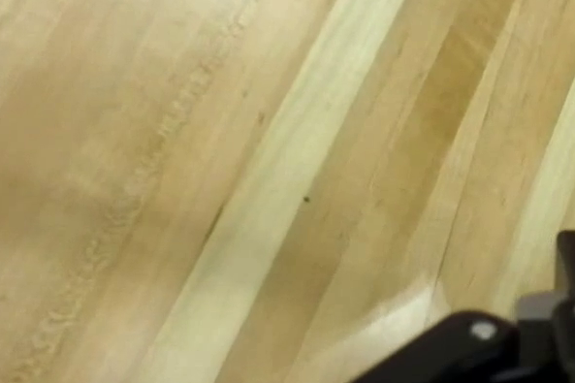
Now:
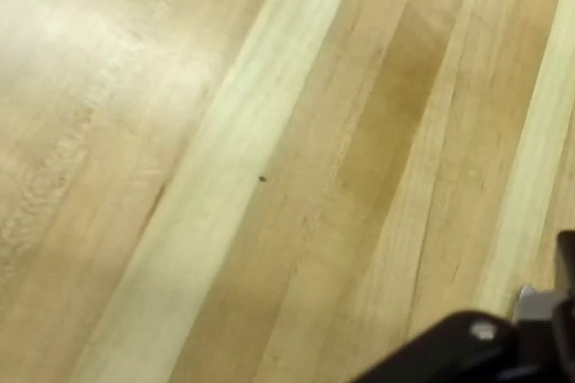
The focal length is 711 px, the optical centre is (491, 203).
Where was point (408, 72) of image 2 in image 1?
[446, 94]
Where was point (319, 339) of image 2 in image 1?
[345, 342]
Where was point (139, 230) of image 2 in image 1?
[199, 246]
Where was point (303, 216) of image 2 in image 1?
[339, 233]
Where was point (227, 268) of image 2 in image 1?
[271, 279]
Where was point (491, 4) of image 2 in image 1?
[530, 24]
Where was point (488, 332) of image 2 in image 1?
on the gripper
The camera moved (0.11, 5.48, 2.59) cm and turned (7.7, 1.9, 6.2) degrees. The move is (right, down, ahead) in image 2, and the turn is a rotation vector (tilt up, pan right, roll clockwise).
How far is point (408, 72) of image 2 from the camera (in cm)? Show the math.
Same point in image 1: (446, 94)
Lens distortion: small
With the camera's turn undone = (446, 94) rotated by (-7.7, -1.9, -6.2) degrees = (417, 197)
Parallax in y = 197 − 72 = 125 px
Pixels from centre = 197 − 203 = -6 px
Depth = (focal length × move down − pixels from centre × move ahead) ÷ parallax = (711 × 5.48 − (-6) × 2.59) ÷ 125 = (3896.28 − (-15.54)) ÷ 125 = 3911.82 ÷ 125 = 31.3 cm
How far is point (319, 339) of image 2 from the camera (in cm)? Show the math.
Same point in image 1: (345, 342)
Lens distortion: small
With the camera's turn undone = (345, 342) rotated by (-7.7, -1.9, -6.2) degrees = (336, 463)
Parallax in y = 463 − 339 = 124 px
Pixels from centre = 463 − 203 = 260 px
Depth = (focal length × move down − pixels from centre × move ahead) ÷ parallax = (711 × 5.48 − 260 × 2.59) ÷ 124 = (3896.28 − 673.4) ÷ 124 = 3222.88 ÷ 124 = 26.0 cm
